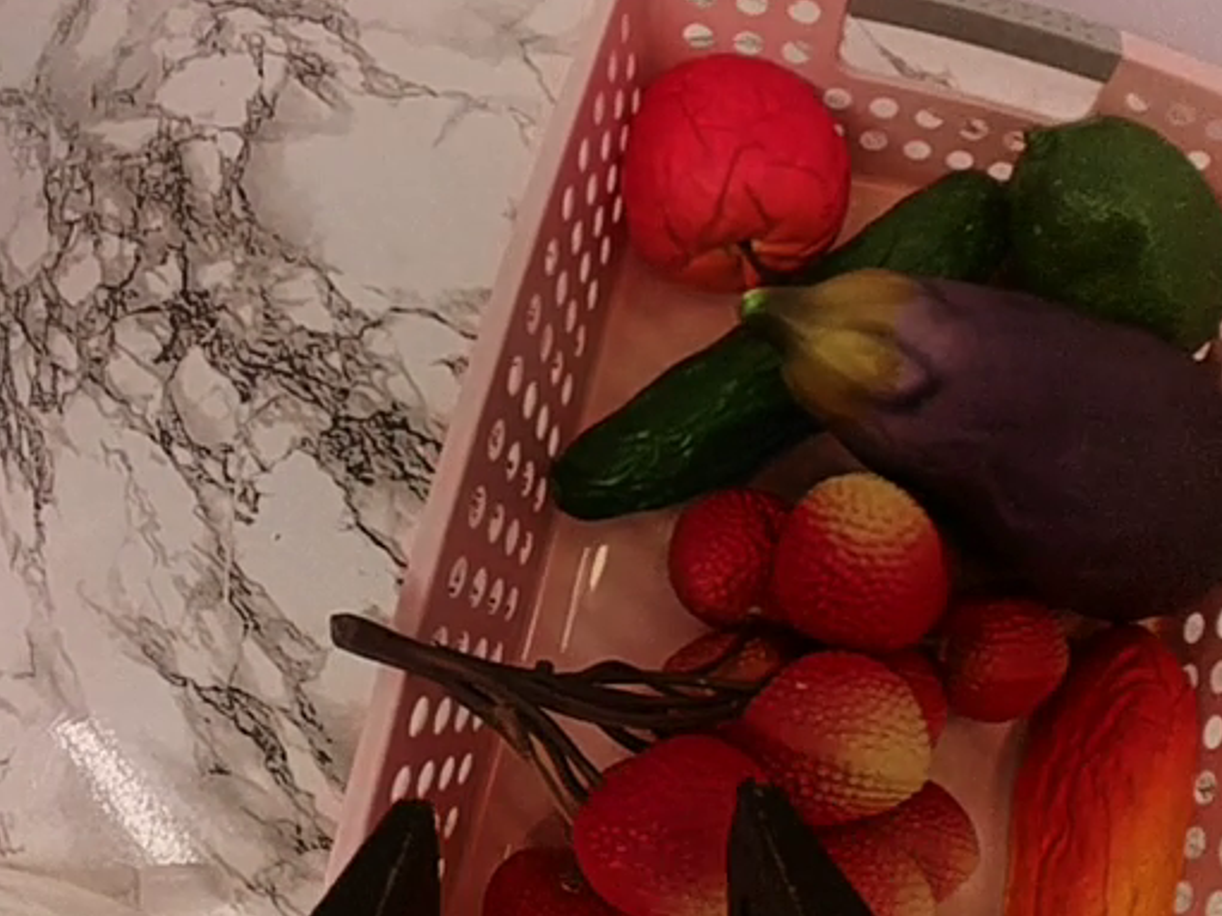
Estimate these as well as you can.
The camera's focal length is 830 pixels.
**Question:** Do you know how wide the red toy tomato located at (x=735, y=171) is?
**Answer:** 2.4 inches.

**Question:** The long dark green cucumber located at (x=718, y=412) from the red toy tomato located at (x=735, y=171), distance?
**Answer:** 2.4 inches.

